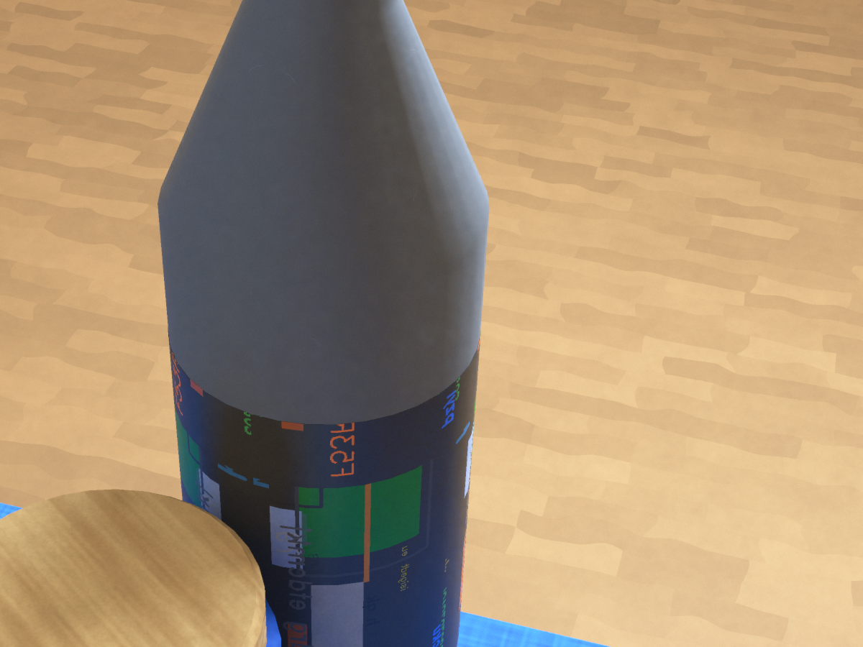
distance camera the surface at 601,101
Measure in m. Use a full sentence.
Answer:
The surface at 601,101 sits 2.40 m from the camera.
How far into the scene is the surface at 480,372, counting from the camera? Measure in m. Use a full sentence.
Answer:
Relative to the camera, the surface at 480,372 sits at a depth of 1.84 m.
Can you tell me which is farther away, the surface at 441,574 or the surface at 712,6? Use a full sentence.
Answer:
Looking at the surface at 441,574 and the surface at 712,6, the one further back is the surface at 712,6.
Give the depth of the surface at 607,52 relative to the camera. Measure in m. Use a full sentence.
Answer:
The depth at the surface at 607,52 is 2.54 m.
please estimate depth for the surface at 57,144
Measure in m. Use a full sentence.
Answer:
The distance between the lens and the surface at 57,144 is 2.23 m.
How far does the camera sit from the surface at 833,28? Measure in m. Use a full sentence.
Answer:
The photo places the surface at 833,28 at a depth of 2.64 m.
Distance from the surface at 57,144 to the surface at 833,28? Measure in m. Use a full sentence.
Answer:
In the real scene, the surface at 833,28 and the surface at 57,144 are separated by 1.35 m, point to point.
